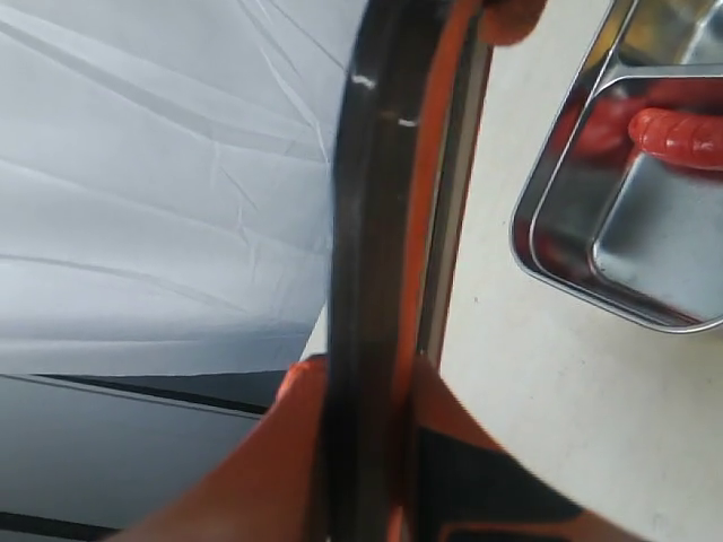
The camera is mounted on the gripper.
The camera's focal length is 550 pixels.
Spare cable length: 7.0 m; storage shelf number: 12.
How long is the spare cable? 7.0 m
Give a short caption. Gripper beside a divided metal tray
hey which is further back, the surface at (215, 356) or the surface at (156, 377) The surface at (156, 377)
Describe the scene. A blurry dark and orange gripper reaches over a pale tabletop. On the right is a shiny metal tray with compartments, one of which holds a red sausage-like item. A large pale sheet hangs on the left, with grey surfaces below it.
Camera distance of the surface at (617, 71)? 12.8 inches
How much farther off is the surface at (46, 80) than the box @ (565, 254)? 7.5 inches
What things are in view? Gripper, metal tray, red sausage-like item, pale sheet, tabletop
What's the range from the camera to the surface at (194, 326)? 26.7 inches
